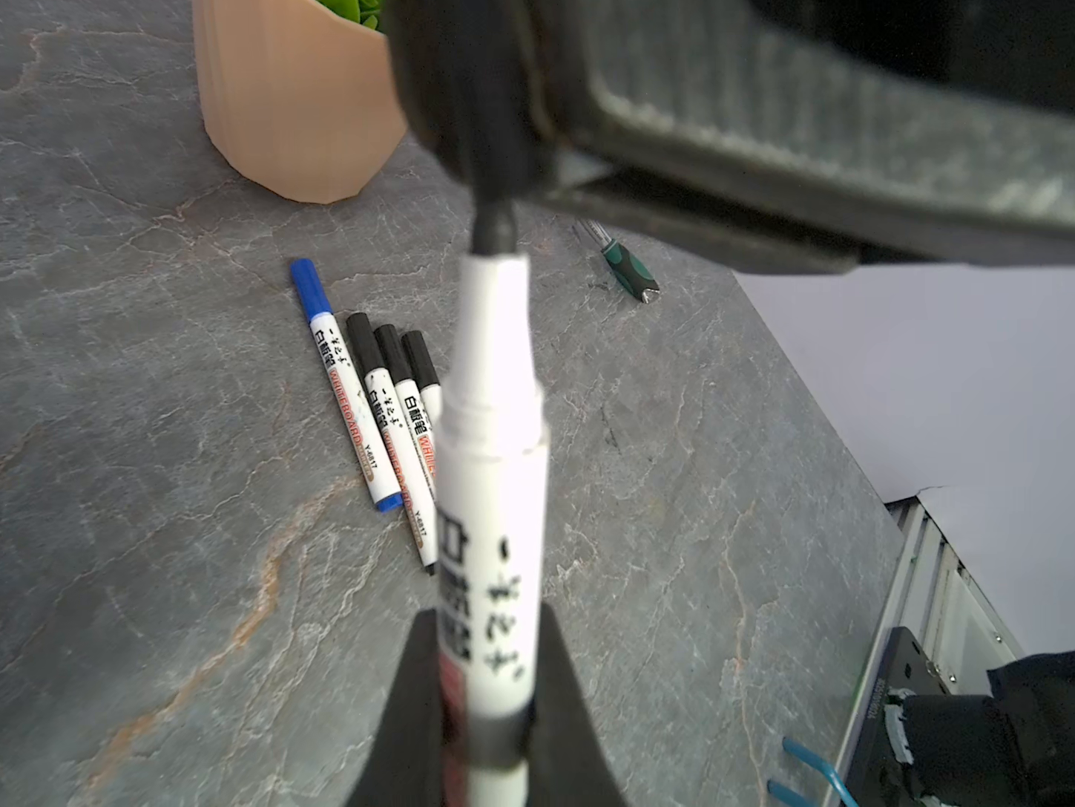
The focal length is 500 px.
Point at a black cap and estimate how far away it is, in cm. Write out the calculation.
Pixel: (415, 350)
Endpoints: (410, 331), (428, 385)
Size in the image = √((428 - 410)² + (385 - 331)²) = 57 px
Real size ≈ 3.3 cm
Depth = focal length × real size / size in the image = 500 × 3.3 / 57 = 28.9 cm
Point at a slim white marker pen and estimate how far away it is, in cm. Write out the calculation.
Pixel: (386, 493)
Endpoints: (300, 259), (392, 509)
Size in the image = √((392 - 300)² + (509 - 259)²) = 266 px
Real size ≈ 13.8 cm
Depth = focal length × real size / size in the image = 500 × 13.8 / 266 = 25.9 cm
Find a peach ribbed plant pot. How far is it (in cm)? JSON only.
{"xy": [302, 115], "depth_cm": 24.9}
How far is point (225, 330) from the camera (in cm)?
25.4
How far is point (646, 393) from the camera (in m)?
0.413
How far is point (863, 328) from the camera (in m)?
0.577
